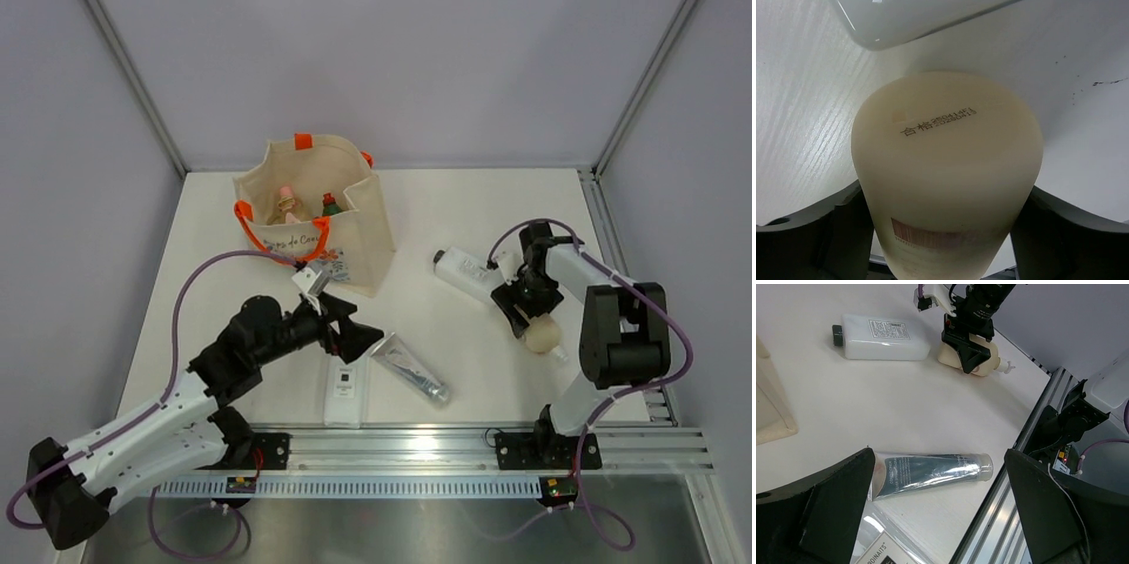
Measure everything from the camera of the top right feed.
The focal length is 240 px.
Query: Guess how far the beige round bottle located at (948, 170) is from the lens. Use cm. Number only.
Result: 7.6
Query: What is the depth value of the spot at pixel (802, 55)? Use cm. Number only.
Result: 11.7
Query: what depth is the spot at pixel (1006, 12) at
Use cm. Number only.
Result: 10.5
Query: How long would a straight line from the spot at pixel (896, 148) to the beige round bottle located at (948, 170) be? Use cm. Number only.
Result: 1.9
